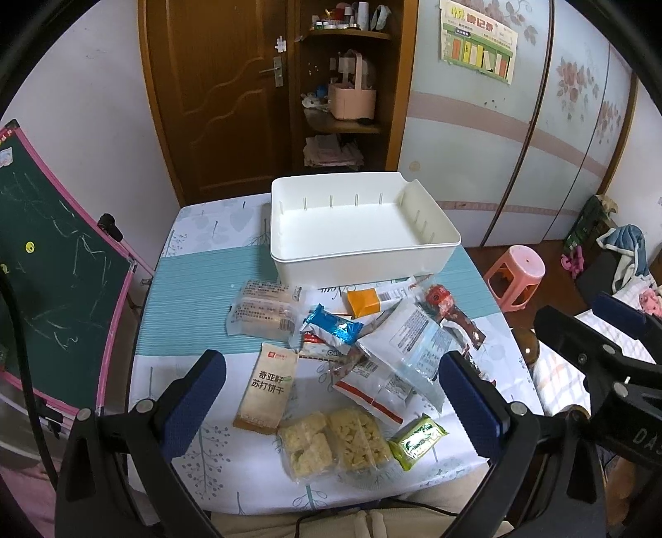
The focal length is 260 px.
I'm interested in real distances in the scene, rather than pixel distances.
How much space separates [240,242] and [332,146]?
102.1 cm

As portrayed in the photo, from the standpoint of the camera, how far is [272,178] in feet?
5.296

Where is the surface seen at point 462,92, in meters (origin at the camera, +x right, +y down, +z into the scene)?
(0.544, -0.764, 0.715)

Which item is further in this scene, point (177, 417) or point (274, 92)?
point (274, 92)

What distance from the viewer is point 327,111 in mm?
1057

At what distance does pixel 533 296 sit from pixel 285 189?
1617 mm

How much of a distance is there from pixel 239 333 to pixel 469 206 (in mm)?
1337

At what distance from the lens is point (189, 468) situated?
23.4cm

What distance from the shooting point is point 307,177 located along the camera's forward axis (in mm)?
509

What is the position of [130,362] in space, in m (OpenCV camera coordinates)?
(-0.913, 0.377, 0.860)

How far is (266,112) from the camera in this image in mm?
1246

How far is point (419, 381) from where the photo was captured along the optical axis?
0.260 meters

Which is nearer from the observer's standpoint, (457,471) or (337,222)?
(457,471)

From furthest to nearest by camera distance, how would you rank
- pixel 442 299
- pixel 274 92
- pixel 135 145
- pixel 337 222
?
pixel 274 92 → pixel 135 145 → pixel 337 222 → pixel 442 299

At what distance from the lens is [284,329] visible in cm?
34.5

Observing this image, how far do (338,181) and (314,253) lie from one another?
6.97 inches

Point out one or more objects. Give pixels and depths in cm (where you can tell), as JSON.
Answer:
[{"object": "green chalkboard", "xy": [54, 257]}, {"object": "poster", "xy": [478, 50]}, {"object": "pink basket", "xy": [352, 99], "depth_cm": 86.6}, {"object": "brown wooden door", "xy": [215, 104], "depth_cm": 112.7}]

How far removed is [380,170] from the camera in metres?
1.030
